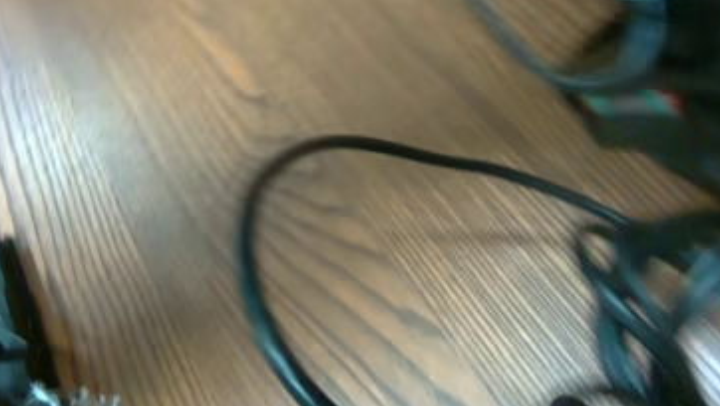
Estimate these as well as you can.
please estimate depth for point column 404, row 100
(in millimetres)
Its depth is about 357 mm.
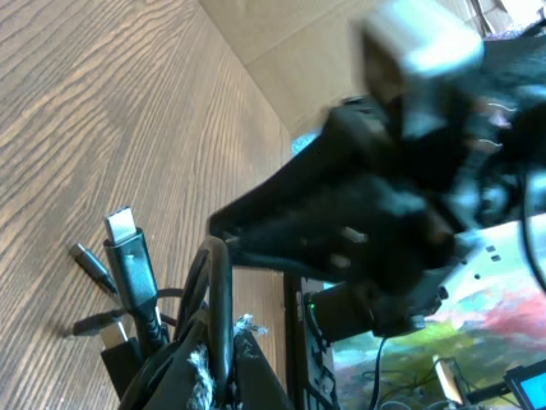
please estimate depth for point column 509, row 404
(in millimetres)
Its depth is about 1523 mm.
